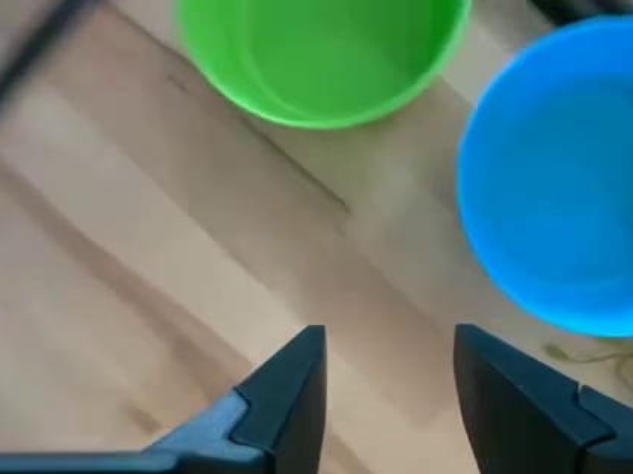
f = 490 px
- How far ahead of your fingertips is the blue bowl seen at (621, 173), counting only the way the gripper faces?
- Along the gripper's pointing direction, the blue bowl seen at (621, 173) lies ahead of the fingertips by 12.9 centimetres.
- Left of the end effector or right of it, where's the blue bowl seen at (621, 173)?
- To grasp the blue bowl seen at (621, 173), the jaws have to slide right.
